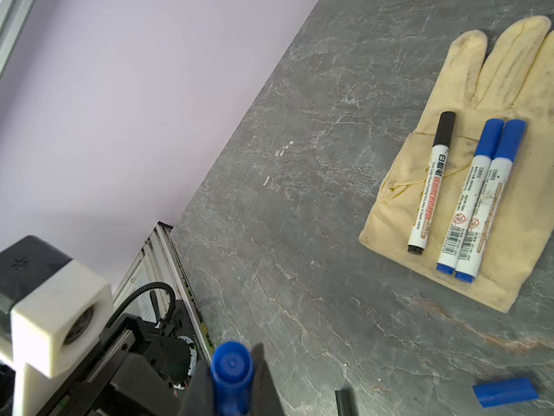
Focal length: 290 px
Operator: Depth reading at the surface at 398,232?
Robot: Somewhere near 32.4 cm.
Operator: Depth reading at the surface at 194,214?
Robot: Somewhere near 58.3 cm.
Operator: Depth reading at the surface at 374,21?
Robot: Somewhere near 45.7 cm.
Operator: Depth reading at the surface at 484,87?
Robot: Somewhere near 32.5 cm.
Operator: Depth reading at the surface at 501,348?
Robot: Somewhere near 25.7 cm.
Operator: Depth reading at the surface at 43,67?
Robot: Somewhere near 41.2 cm.
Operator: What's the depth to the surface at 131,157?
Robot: The depth is 55.3 cm.
